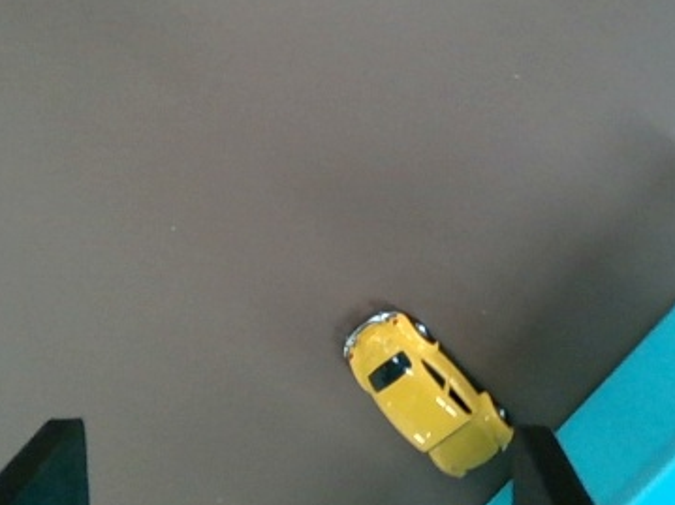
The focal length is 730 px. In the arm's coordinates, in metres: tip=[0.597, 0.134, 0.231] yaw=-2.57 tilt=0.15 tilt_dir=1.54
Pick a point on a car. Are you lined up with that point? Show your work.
Car: pixel (427, 391)
Going straight down, the gripper lands at: (368, 180)
Error right in the picture ≈ 0.033 m
Error up in the picture ≈ -0.108 m
Picture right, in the arm's axes = (cos(yaw), sin(yaw)) = (cos(-2.57), sin(-2.57)) = (-0.841, -0.541)
Picture up, in the arm's axes = (-sin(yaw), cos(yaw)) = (0.541, -0.841)
Move = error right × picture right + error up × picture up = 0.033 × (-0.841, -0.541) + (-0.108) × (0.541, -0.841) = (-0.086, 0.073) m
Goal = tip + move = (0.597, 0.134) + (-0.086, 0.073) = (0.511, 0.207) m
Distance to move = √((-0.086)² + 0.073²) = 0.113 m
Lined up (within 0.02 m)? 0.113 ≥ 0.02, so no
